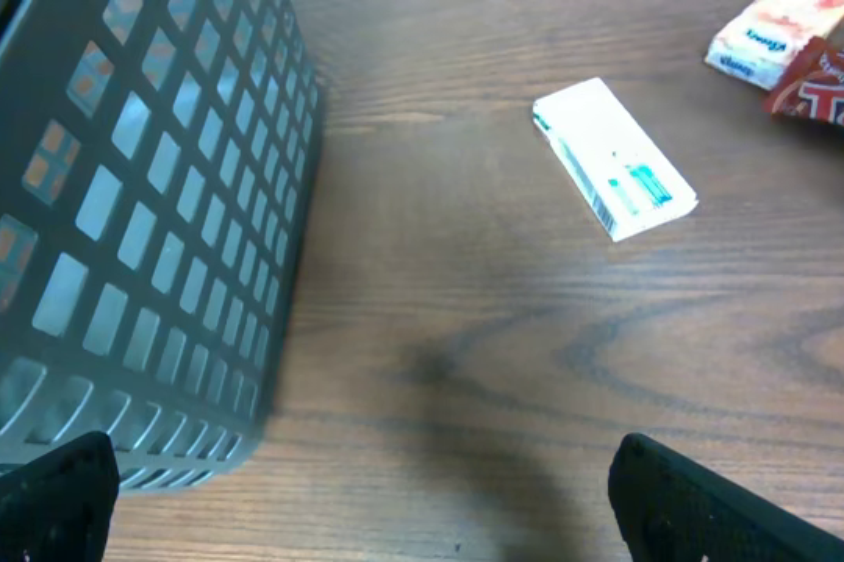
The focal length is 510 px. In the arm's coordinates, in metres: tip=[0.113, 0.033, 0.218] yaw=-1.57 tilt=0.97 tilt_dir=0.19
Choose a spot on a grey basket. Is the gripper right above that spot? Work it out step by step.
Grey basket: at (85, 211)
Where the gripper would land: (463, 521)
Offset right in the image ≈ -0.097 m
Offset up in the image ≈ 0.083 m
Image right, in the arm's axes = (cos(yaw), sin(yaw)) = (cos(-1.57), sin(-1.57)) = (0.001, -1.000)
Image up, in the arm's axes = (-sin(yaw), cos(yaw)) = (1.000, 0.001)
Move = offset right × image right + offset up × image up = -0.097 × (0.001, -1.000) + 0.083 × (1.000, 0.001) = (0.083, 0.097) m
Goal = tip + move = (0.113, 0.033) + (0.083, 0.097) = (0.196, 0.130) m
Length of the move = √(0.083² + 0.097²) = 0.128 m
Lined up (within 0.02 m)? 0.128 ≥ 0.02, so no
